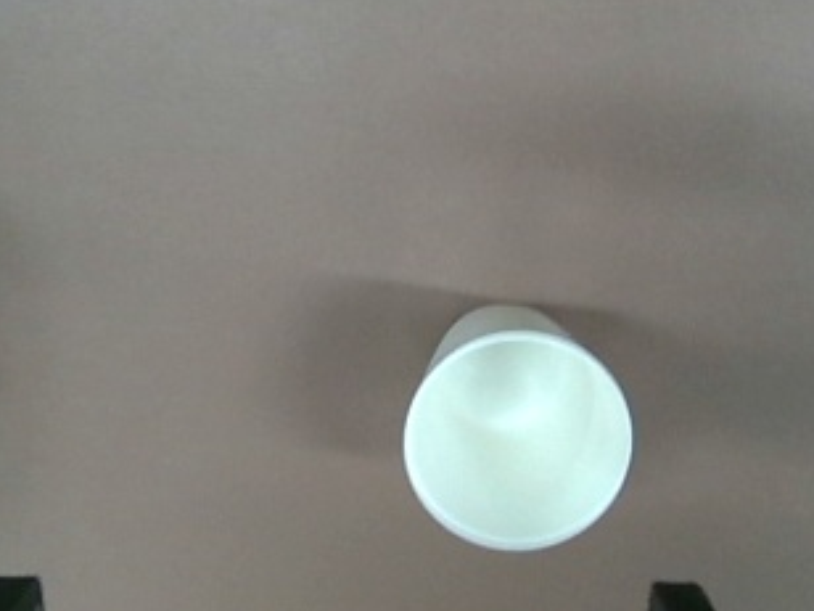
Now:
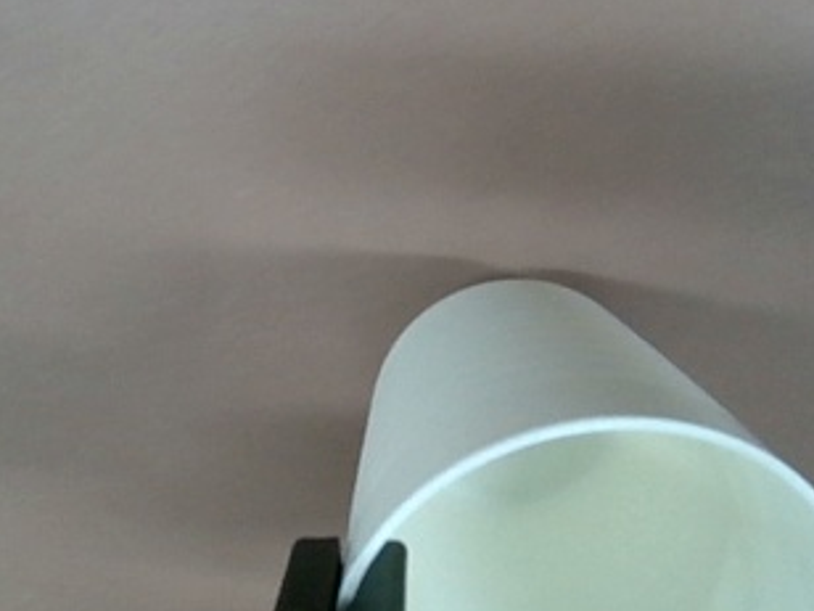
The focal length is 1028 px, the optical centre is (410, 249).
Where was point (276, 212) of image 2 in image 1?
[429, 265]
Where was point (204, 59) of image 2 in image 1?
[395, 184]
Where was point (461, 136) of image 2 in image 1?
[530, 226]
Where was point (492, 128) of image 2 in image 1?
[547, 223]
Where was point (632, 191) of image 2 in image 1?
[622, 258]
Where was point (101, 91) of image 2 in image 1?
[339, 199]
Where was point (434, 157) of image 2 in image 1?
[515, 237]
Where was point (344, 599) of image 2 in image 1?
on the gripper
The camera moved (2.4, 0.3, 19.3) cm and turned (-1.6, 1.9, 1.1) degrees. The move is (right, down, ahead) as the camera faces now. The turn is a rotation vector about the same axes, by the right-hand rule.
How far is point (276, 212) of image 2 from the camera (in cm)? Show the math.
Same point in image 1: (429, 265)
Lens distortion: small
With the camera's turn undone = (429, 265) rotated by (1.6, -1.9, -1.1) degrees = (395, 236)
Disparity in x = 395 − 276 = 119 px
Pixels from centre = 395 − 410 = -15 px
Depth = (focal length × move right − pixels from centre × move ahead) ÷ disparity = (1028 × 2.4 − (-15) × 19.3) ÷ 119 = (2467.2 − (-289.5)) ÷ 119 = 2756.7 ÷ 119 = 23.2 cm
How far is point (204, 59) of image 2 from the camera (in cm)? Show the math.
Same point in image 1: (395, 184)
Lens distortion: small
With the camera's turn undone = (395, 184) rotated by (1.6, -1.9, -1.1) degrees = (359, 156)
Disparity in x = 359 − 204 = 155 px
Pixels from centre = 359 − 410 = -51 px
Depth = (focal length × move right − pixels from centre × move ahead) ÷ disparity = (1028 × 2.4 − (-51) × 19.3) ÷ 155 = (2467.2 − (-984.3)) ÷ 155 = 3451.5 ÷ 155 = 22.3 cm
